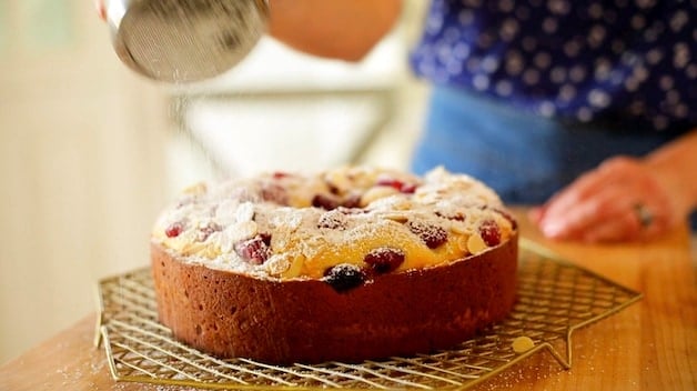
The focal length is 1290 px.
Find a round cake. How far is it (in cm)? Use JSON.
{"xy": [334, 263], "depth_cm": 80.2}
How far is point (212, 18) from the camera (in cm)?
79.7
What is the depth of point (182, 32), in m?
0.80
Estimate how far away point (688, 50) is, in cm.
108.3
